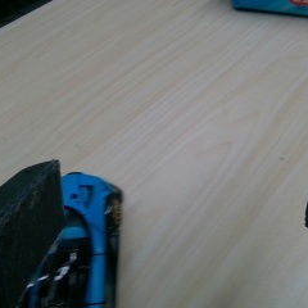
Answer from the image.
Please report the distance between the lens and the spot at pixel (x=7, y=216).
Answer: Its depth is about 6.3cm.
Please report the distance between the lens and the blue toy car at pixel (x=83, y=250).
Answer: Its depth is about 15.5cm.
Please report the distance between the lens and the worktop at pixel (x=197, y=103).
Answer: Its depth is about 24.9cm.
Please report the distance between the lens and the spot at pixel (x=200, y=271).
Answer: Its depth is about 16.5cm.
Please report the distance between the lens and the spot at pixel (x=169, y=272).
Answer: Its depth is about 16.7cm.
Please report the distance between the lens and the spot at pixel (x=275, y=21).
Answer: Its depth is about 30.7cm.
